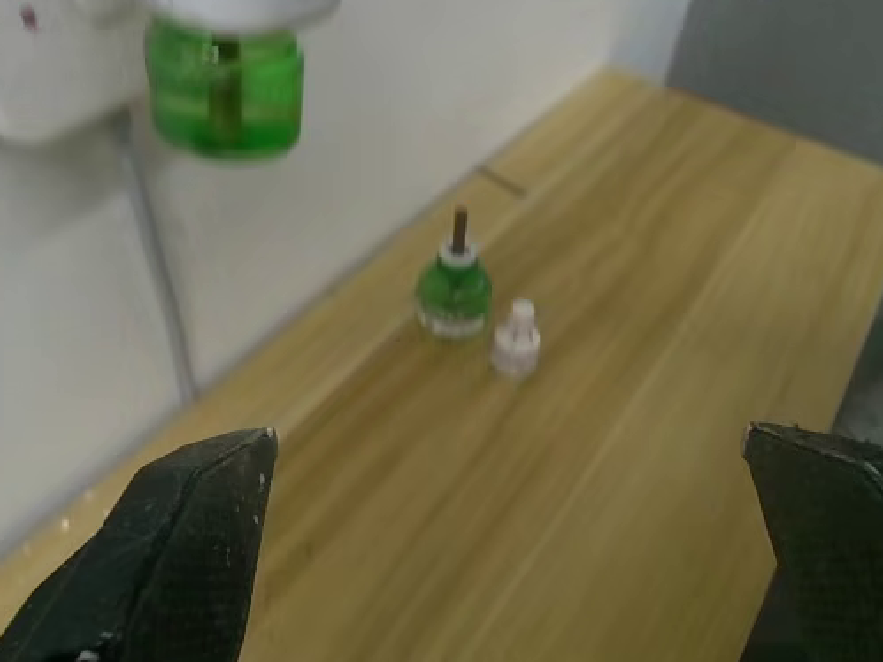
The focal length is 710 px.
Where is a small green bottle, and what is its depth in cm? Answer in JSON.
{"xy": [453, 287], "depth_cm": 41.4}
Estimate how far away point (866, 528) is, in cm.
7.5
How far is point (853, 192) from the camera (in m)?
0.542
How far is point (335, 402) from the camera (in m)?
0.403
